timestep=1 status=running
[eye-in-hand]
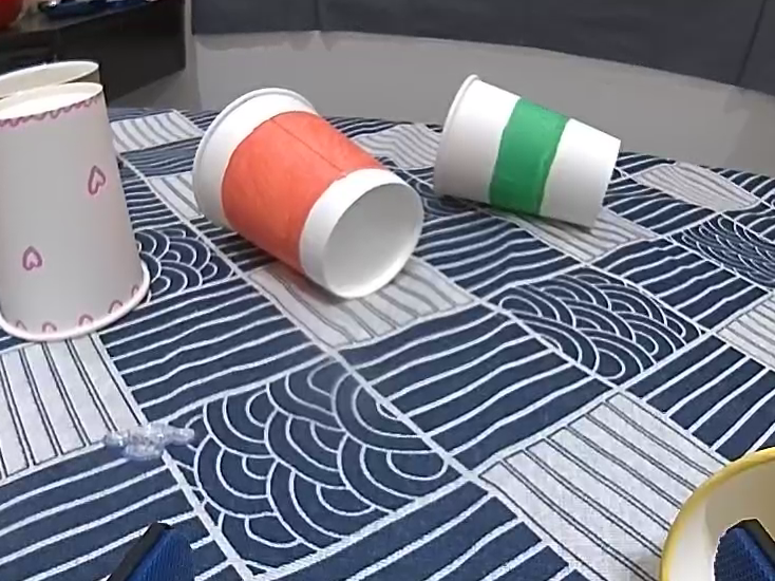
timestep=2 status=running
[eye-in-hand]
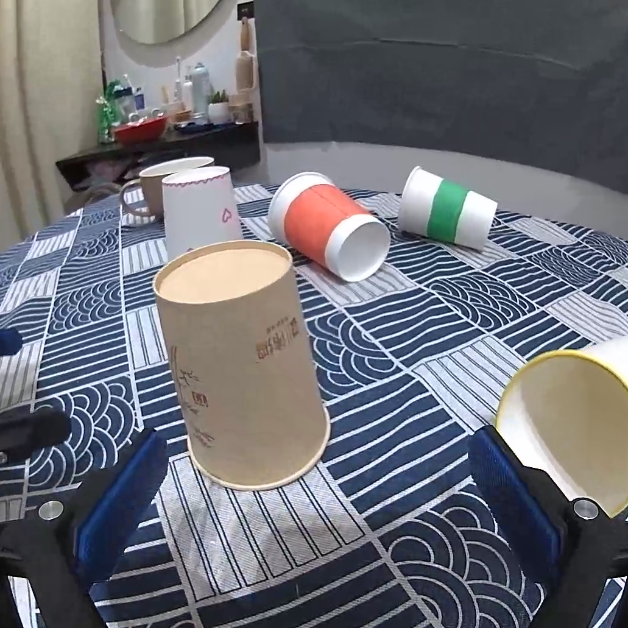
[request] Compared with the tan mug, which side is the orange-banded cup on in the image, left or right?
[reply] right
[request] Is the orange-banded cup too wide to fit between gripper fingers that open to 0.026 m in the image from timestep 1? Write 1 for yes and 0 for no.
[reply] 1
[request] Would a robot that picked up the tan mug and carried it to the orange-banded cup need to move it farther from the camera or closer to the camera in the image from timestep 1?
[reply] closer
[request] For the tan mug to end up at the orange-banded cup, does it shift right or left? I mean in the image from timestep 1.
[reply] right
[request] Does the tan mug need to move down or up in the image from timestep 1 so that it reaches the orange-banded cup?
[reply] down
